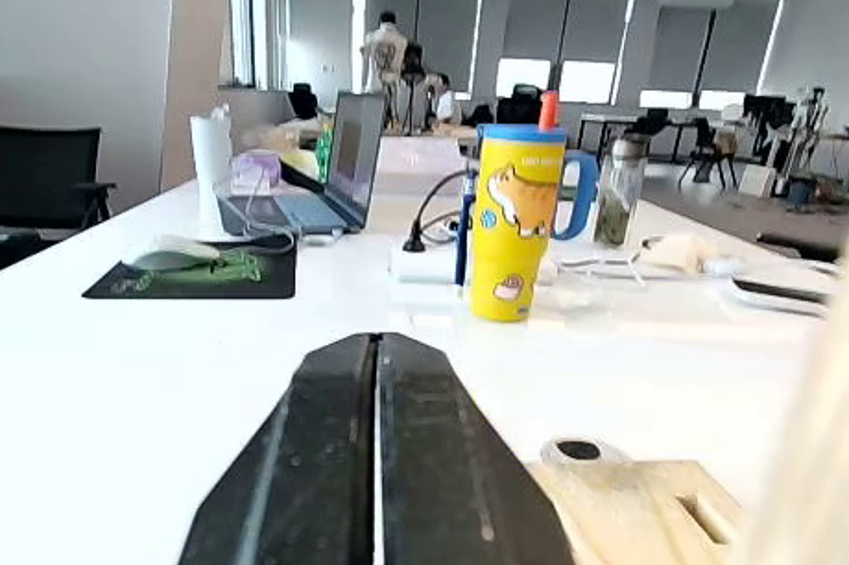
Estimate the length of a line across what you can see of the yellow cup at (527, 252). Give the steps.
Physical size ~ 19.6 cm
Endpoints: (519, 319), (542, 132)
Apparent size = sqrt((542 - 519)**2 + (319 - 132)**2) = 188 px
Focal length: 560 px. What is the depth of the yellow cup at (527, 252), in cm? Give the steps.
Distance = focal length * physical size / apparent size = 560 * 19.6 / 188 = 58.4 cm
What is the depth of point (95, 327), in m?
0.560
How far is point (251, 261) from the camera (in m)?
0.801
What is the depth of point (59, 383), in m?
0.453
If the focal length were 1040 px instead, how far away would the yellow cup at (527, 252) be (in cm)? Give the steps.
Distance = focal length * physical size / apparent size = 1040 * 19.6 / 188 = 108.4 cm
